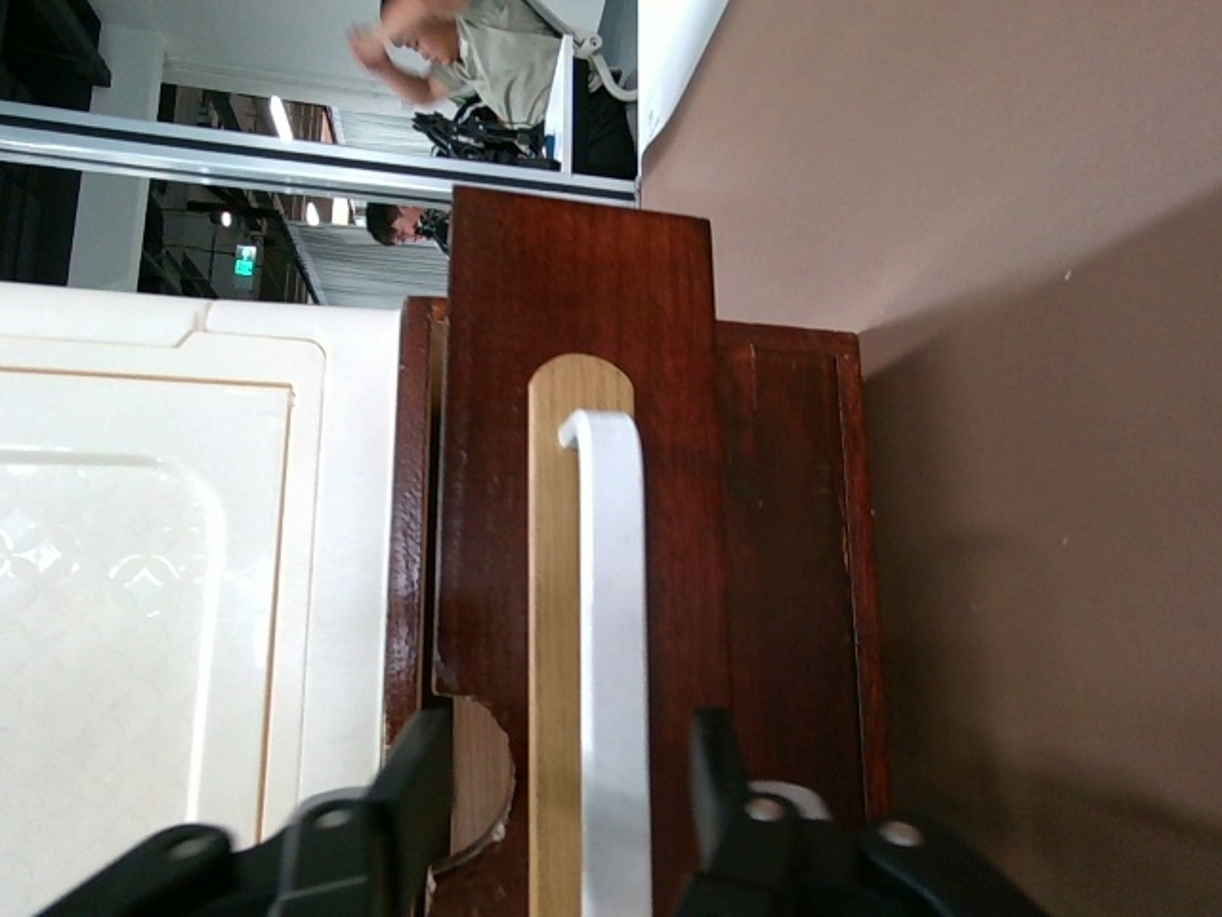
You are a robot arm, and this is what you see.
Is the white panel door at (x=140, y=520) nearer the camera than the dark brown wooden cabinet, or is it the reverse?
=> The white panel door.
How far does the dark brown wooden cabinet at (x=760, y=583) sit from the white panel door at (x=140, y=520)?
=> ~24.3 centimetres.
